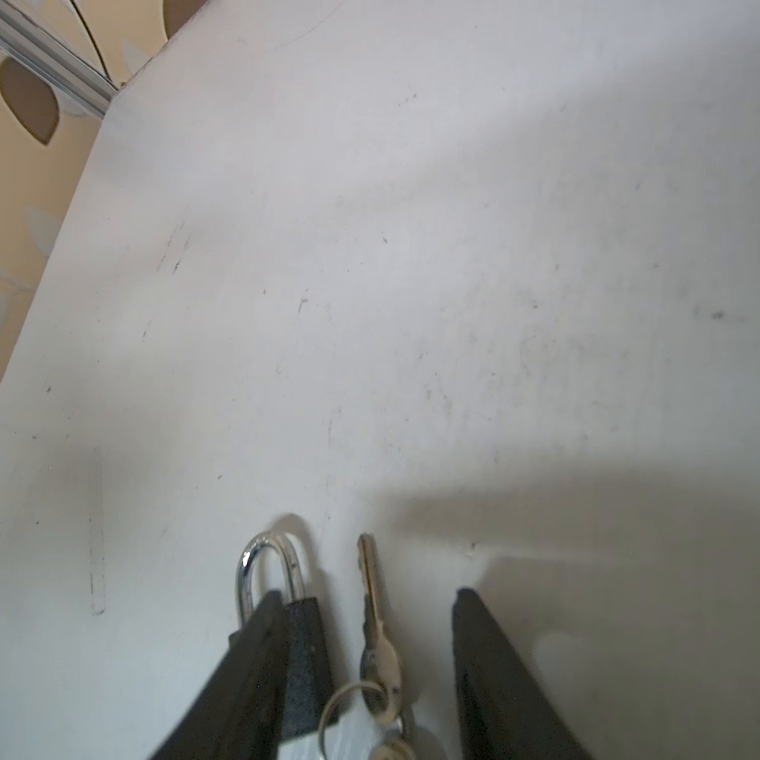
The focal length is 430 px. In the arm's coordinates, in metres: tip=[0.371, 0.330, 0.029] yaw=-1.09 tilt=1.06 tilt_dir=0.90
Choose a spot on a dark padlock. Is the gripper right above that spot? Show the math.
Dark padlock: pixel (300, 641)
Where the gripper would land: (411, 610)
Offset right in the picture: about -0.029 m
Offset up in the picture: about -0.008 m
Picture right, in the arm's axes = (cos(yaw), sin(yaw)) = (cos(-1.09), sin(-1.09)) = (0.462, -0.887)
Picture up, in the arm's axes = (-sin(yaw), cos(yaw)) = (0.887, 0.462)
Move = offset right * picture right + offset up * picture up = -0.029 * (0.462, -0.887) + (-0.008) * (0.887, 0.462) = (-0.020, 0.022) m
Target = tip + move = (0.371, 0.330) + (-0.020, 0.022) = (0.351, 0.352) m
Distance to move = sqrt((-0.020)^2 + 0.022^2) = 0.030 m
Lined up (within 0.02 m)? 0.030 >= 0.02, so no
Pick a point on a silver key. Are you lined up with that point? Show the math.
Silver key: pixel (370, 609)
Where the gripper would land: (411, 610)
Offset right in the picture: about -0.013 m
Offset up in the picture: about 0.000 m
Picture right, in the arm's axes = (cos(yaw), sin(yaw)) = (cos(-1.09), sin(-1.09)) = (0.462, -0.887)
Picture up, in the arm's axes = (-sin(yaw), cos(yaw)) = (0.887, 0.462)
Move = offset right * picture right + offset up * picture up = -0.013 * (0.462, -0.887) + 0.000 * (0.887, 0.462) = (-0.006, 0.012) m
Target = tip + move = (0.371, 0.330) + (-0.006, 0.012) = (0.365, 0.342) m
Distance to move = sqrt((-0.006)^2 + 0.012^2) = 0.013 m
Lined up (within 0.02 m)? 0.013 < 0.02, so yes
